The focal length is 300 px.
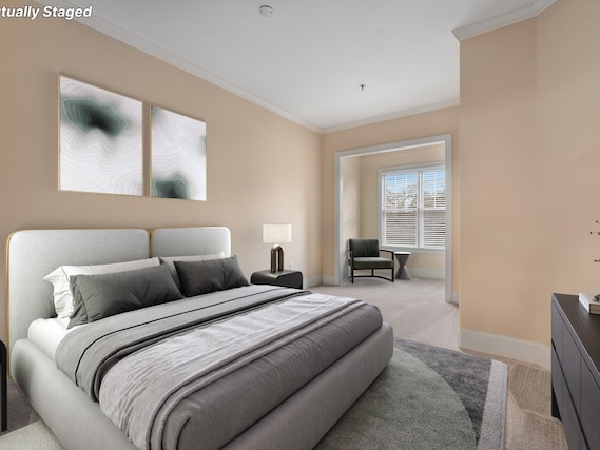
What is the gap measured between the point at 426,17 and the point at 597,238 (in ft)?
7.60

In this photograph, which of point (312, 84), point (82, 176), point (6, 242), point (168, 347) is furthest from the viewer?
point (312, 84)

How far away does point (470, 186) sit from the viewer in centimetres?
297

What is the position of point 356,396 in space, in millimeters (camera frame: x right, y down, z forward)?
(372, 1120, 1974)

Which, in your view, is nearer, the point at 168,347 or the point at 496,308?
the point at 168,347

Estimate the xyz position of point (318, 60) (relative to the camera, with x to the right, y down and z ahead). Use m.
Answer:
(0.22, -1.89, 3.49)

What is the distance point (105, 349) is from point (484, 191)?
3.22m

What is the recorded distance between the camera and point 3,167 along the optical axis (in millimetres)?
2310

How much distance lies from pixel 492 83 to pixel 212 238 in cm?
334

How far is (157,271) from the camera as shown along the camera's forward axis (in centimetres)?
256

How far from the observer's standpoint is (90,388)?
4.87ft

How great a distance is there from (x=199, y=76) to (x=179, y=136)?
0.85 meters

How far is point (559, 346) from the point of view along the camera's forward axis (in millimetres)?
1707

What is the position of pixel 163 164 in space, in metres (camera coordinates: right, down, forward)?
(-1.46, -0.65, 3.32)

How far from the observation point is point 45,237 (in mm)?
2412

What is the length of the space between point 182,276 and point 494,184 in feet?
9.95

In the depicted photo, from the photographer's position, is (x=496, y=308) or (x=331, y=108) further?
(x=331, y=108)

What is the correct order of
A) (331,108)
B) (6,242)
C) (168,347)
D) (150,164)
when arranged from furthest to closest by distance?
(331,108), (150,164), (6,242), (168,347)

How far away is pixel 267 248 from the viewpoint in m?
4.69

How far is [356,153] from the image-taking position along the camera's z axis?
555cm

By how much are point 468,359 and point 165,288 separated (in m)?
2.68

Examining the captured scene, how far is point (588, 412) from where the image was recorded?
42.2 inches

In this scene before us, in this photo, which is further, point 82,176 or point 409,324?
point 409,324
